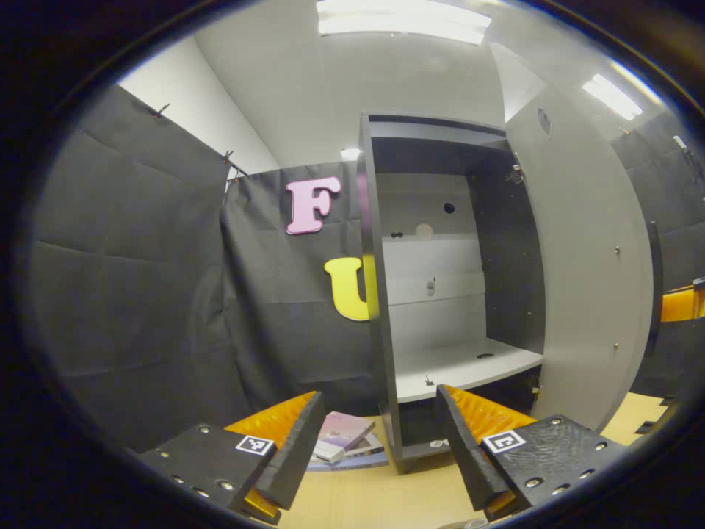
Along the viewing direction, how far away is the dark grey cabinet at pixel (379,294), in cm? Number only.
36.4
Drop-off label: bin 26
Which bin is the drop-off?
Bin 26
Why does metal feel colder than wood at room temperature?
Metal conducts heat away from your skin faster than wood does.
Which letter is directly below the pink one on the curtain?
U
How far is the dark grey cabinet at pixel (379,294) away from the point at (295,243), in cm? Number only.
77.1
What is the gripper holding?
The gripper isn't holding anything; its jaws are open and empty.
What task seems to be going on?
Reaching toward an open cabinet
